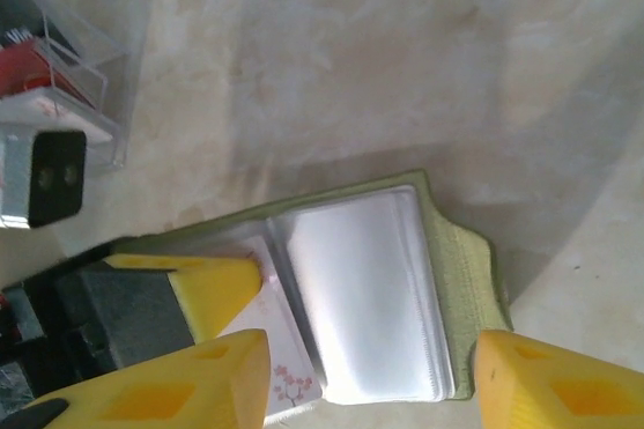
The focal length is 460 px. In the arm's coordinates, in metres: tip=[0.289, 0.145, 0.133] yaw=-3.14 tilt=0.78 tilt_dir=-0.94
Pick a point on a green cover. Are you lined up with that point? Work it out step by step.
Green cover: at (468, 285)
Going straight down, the gripper lands at: (502, 301)
Error right in the image ≈ -0.012 m
Error up in the image ≈ 0.007 m
Image right, in the arm's axes = (cos(yaw), sin(yaw)) = (cos(-3.14), sin(-3.14)) = (-1.000, -0.002)
Image up, in the arm's axes = (-sin(yaw), cos(yaw)) = (0.002, -1.000)
Move = error right · image right + error up · image up = -0.012 · (-1.000, -0.002) + 0.007 · (0.002, -1.000) = (0.012, -0.007) m
Goal = tip + move = (0.289, 0.145) + (0.012, -0.007) = (0.301, 0.138) m
Distance to move = √(0.012² + (-0.007)²) = 0.014 m
Lined up (within 0.02 m)? 0.014 < 0.02, so yes
